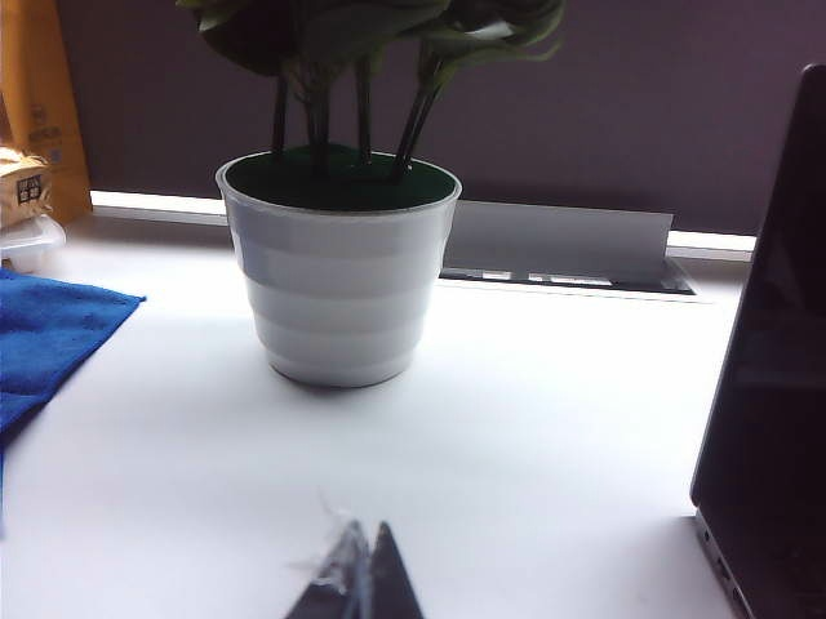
**From the jaws, how far left or right is the blue cloth at (x=53, y=335)? Answer in a sentence.**
The off-center distance of the blue cloth at (x=53, y=335) from the gripper centerline is 10.4 inches left.

**Tell me the along-axis distance from the gripper's tips to the blue cloth at (x=53, y=335). Answer in a sentence.**
Projected onto the approach axis, the distance from the fingertips to the blue cloth at (x=53, y=335) comes to 11.8 inches.

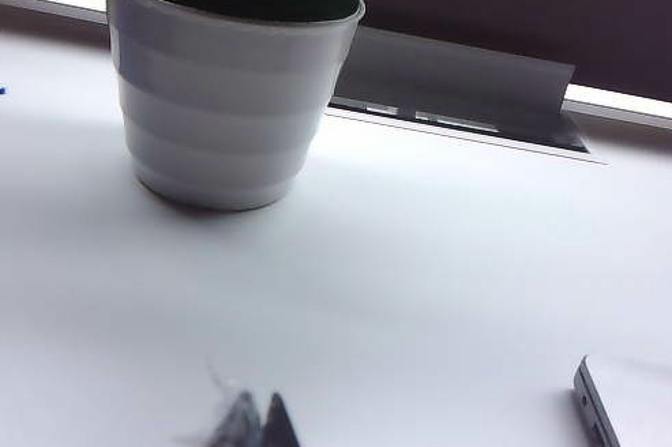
**From the jaws, how far left or right is the ribbed white plant pot at (x=226, y=87)? Answer in a sentence.**
The off-center distance of the ribbed white plant pot at (x=226, y=87) from the gripper centerline is 1.7 inches left.

**Tell me the along-axis distance from the gripper's tips to the ribbed white plant pot at (x=226, y=87). Answer in a sentence.**
Projected onto the approach axis, the distance from the fingertips to the ribbed white plant pot at (x=226, y=87) comes to 9.9 inches.

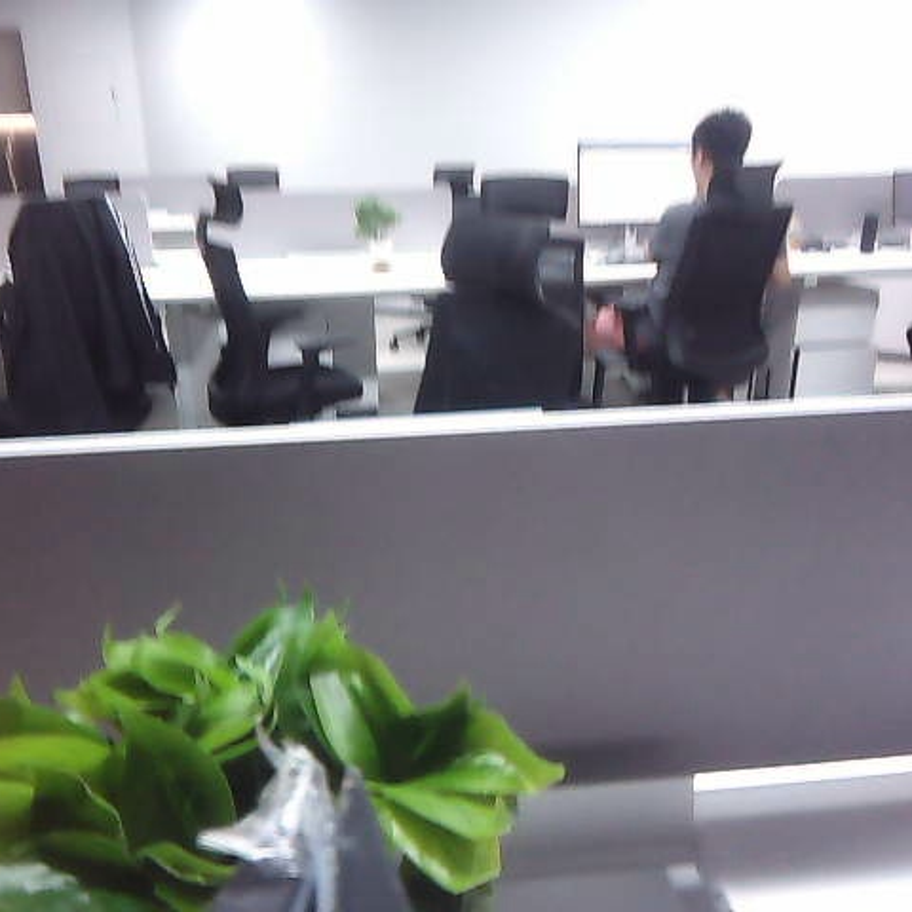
**From the jaws, how far left or right is the plant at (x=227, y=760)? Answer in a sentence.**
The off-center distance of the plant at (x=227, y=760) from the gripper centerline is 2.7 inches left.

**Tell me the along-axis distance from the gripper's tips to the plant at (x=227, y=760). Answer in a sentence.**
Projected onto the approach axis, the distance from the fingertips to the plant at (x=227, y=760) comes to 7.2 inches.

